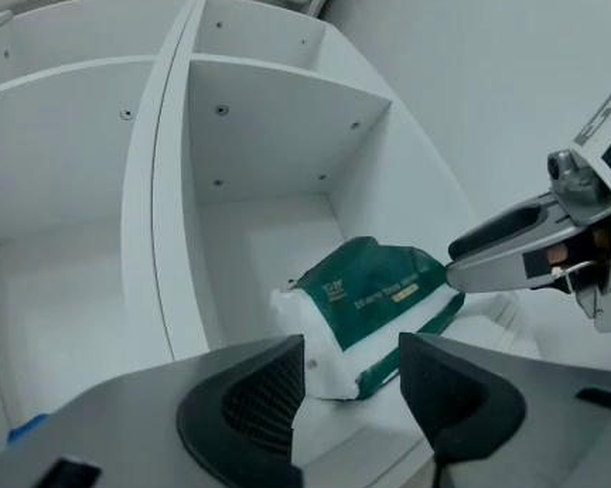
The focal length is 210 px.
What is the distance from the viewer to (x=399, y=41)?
0.504 m

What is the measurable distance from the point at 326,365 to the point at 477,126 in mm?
613

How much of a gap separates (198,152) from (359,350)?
0.909 ft

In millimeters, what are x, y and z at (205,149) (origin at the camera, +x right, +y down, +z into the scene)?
(-128, -115, 253)

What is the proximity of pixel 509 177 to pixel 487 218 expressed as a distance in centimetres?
12.0

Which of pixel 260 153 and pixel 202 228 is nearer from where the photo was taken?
pixel 260 153

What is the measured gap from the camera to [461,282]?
0.137 m

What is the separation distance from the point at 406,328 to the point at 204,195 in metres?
0.336

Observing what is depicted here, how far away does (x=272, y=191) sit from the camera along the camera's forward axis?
0.385 metres

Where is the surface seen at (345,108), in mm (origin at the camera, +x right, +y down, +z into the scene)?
(47, -180, 249)

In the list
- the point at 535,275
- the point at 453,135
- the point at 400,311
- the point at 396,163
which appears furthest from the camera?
the point at 453,135

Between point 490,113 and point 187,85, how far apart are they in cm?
60.2

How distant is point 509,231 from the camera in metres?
0.138

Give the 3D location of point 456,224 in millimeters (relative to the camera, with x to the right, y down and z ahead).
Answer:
(177, -23, 213)

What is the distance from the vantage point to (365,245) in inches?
6.97

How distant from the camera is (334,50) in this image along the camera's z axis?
348 millimetres

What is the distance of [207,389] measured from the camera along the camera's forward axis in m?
0.051

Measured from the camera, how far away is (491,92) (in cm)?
32.1

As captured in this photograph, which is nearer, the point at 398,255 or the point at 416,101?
the point at 398,255

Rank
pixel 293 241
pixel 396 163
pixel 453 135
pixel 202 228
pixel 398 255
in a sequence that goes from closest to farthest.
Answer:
pixel 398 255
pixel 396 163
pixel 202 228
pixel 293 241
pixel 453 135

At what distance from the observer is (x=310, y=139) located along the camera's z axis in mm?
291

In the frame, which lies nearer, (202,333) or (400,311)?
(202,333)

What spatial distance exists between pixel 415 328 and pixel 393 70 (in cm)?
81.4
